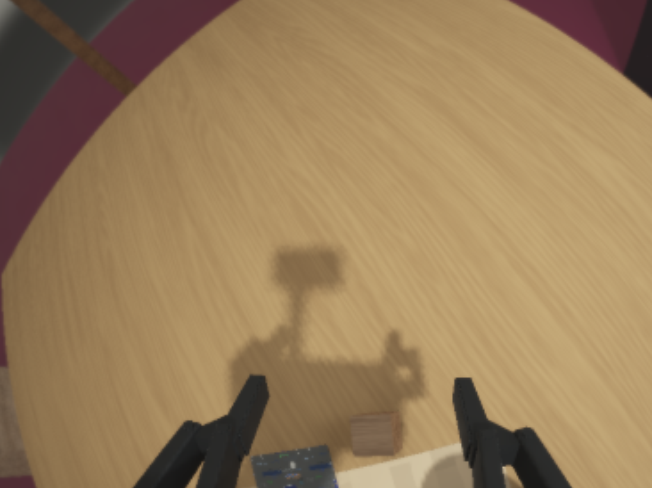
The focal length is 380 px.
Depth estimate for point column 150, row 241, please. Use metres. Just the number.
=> 0.478
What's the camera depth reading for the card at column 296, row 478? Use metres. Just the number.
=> 0.297
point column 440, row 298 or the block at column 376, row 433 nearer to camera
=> block at column 376, row 433
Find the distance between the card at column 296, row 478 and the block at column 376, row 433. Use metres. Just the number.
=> 0.105
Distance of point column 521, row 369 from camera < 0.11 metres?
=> No.
